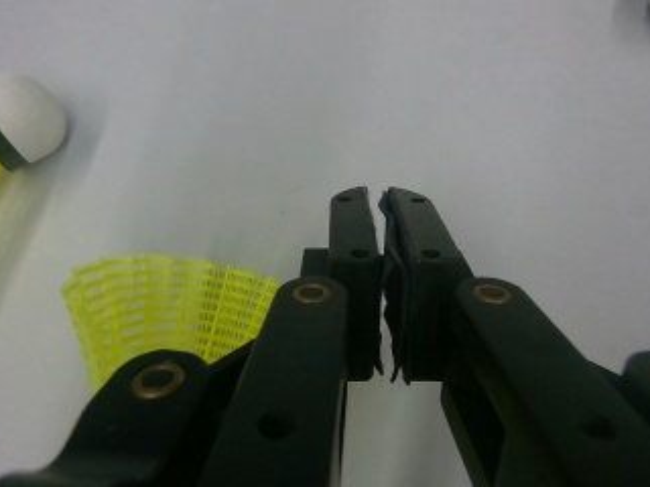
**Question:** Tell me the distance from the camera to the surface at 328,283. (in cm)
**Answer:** The surface at 328,283 lies at roughly 8.1 cm from the camera.

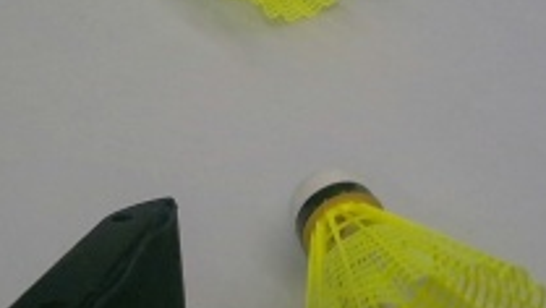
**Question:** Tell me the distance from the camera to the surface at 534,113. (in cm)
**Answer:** The surface at 534,113 lies at roughly 23.0 cm from the camera.

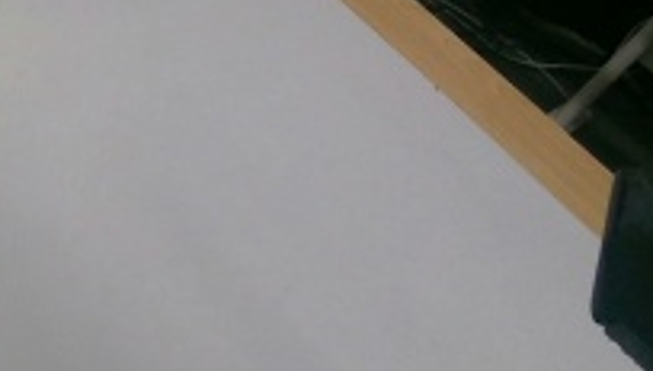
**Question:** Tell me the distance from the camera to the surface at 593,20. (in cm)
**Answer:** The surface at 593,20 lies at roughly 170.1 cm from the camera.

